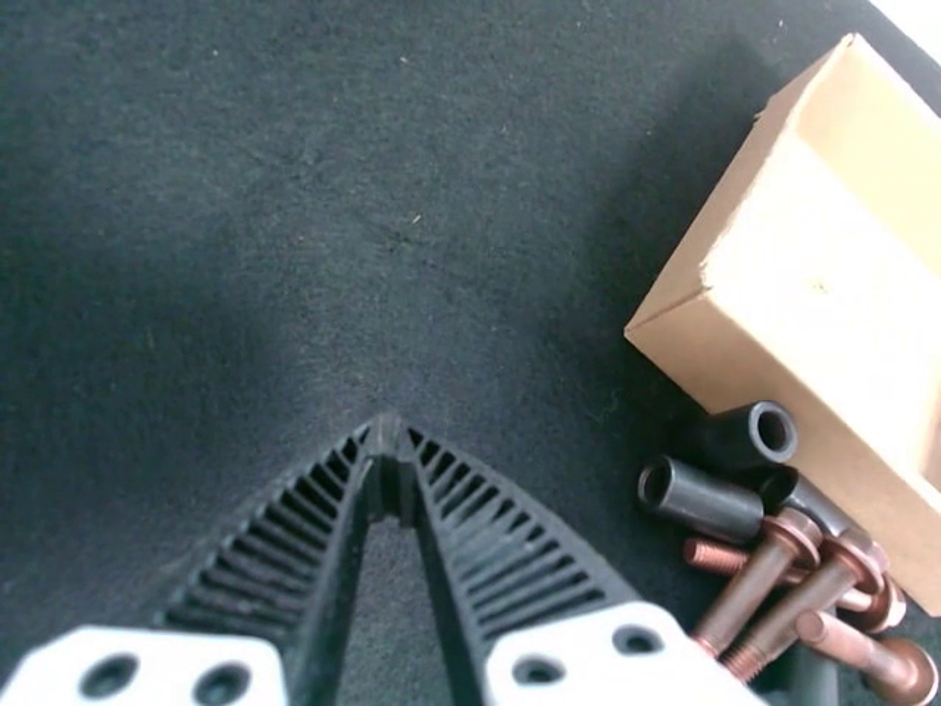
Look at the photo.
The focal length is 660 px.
Q1. Teleop here, how wide is the sleeves so I can set the jaws? (in millimetres)
A1. 16mm

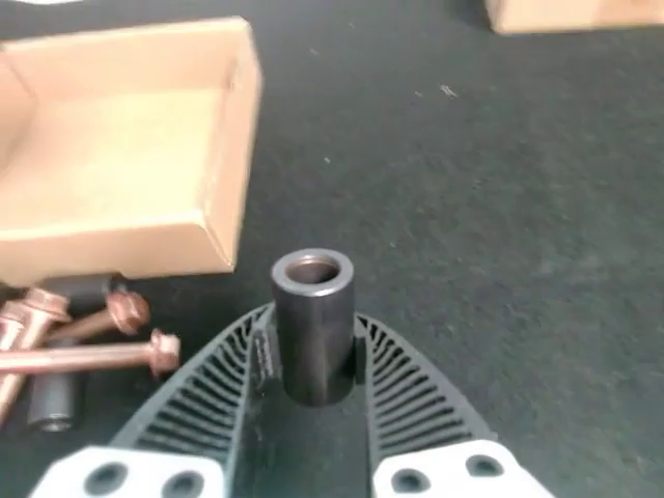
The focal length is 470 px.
Q2. Teleop here, how wide is the dark sleeve @ column 311, row 333 so I can set the jaws? (in millimetres)
A2. 20mm

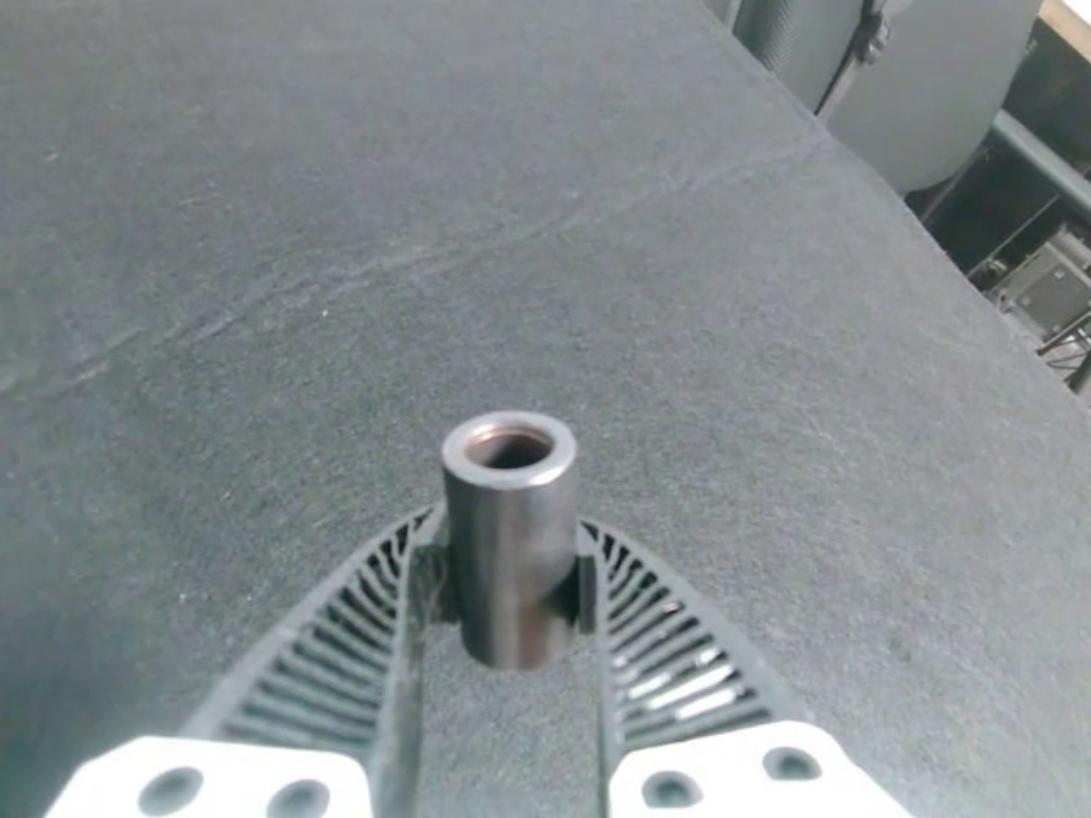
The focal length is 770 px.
Q3. Teleop here, how wide is the dark grey sleeve so I can set the jaws? (in millimetres)
A3. 20mm

